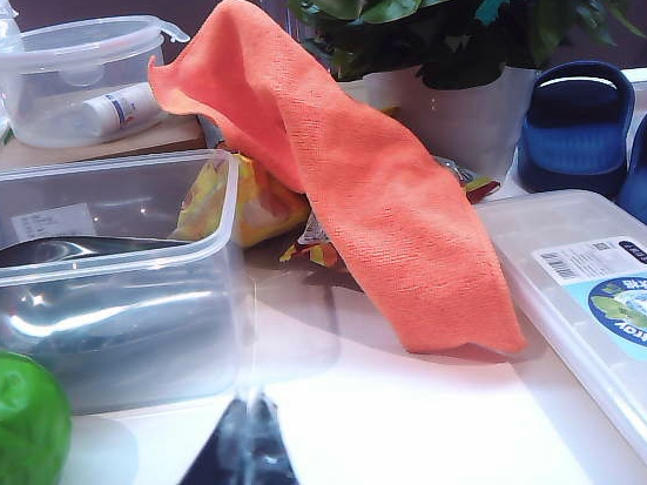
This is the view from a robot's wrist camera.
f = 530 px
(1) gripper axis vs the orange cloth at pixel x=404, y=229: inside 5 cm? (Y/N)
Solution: N
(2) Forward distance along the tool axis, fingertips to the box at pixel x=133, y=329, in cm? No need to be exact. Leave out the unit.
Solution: 15
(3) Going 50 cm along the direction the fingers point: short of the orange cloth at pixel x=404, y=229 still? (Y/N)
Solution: N
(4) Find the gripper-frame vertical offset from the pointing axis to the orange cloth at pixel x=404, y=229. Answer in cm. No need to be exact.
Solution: down by 6
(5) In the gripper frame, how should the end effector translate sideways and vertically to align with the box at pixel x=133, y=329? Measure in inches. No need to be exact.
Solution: left by 3, then down by 4
